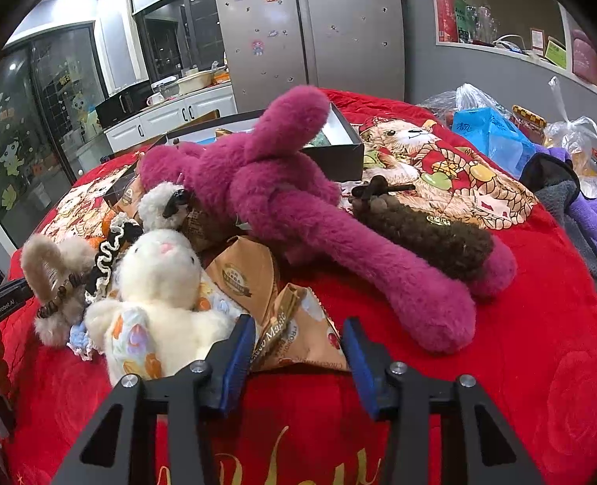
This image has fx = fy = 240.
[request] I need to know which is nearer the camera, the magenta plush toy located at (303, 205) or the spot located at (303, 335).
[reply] The spot located at (303, 335)
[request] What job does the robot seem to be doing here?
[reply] Probably picking up or sorting items
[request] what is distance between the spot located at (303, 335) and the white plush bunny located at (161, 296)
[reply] 6.9 cm
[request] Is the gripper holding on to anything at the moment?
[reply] No, its jaws are open with nothing held between them.
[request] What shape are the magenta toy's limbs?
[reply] Long and tube-like, with rounded ends
